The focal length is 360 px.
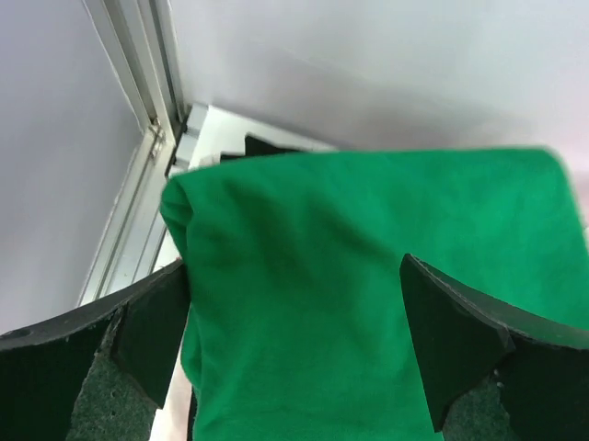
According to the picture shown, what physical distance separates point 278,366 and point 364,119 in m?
0.186

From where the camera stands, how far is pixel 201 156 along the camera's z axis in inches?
11.20

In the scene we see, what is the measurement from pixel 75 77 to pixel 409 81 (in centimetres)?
17.9

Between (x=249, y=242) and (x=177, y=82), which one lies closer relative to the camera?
(x=249, y=242)

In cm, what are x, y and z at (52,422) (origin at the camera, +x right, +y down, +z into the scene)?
(-4.6, 3.8, 6.7)

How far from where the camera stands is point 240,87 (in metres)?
0.263

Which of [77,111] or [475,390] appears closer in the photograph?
[475,390]

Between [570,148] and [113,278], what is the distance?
339 millimetres

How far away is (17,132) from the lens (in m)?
0.144

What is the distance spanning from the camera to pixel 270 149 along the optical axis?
21.9 centimetres

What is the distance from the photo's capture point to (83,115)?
0.631 ft

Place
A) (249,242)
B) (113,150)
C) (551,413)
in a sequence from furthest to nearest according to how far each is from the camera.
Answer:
(113,150) → (249,242) → (551,413)

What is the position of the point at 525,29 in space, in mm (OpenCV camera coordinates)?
(105, -90, 166)

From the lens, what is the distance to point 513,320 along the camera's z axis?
8.2cm

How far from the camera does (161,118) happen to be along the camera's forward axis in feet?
0.940

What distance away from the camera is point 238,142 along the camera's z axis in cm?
29.4

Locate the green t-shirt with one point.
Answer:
(350, 239)

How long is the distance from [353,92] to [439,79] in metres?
0.053
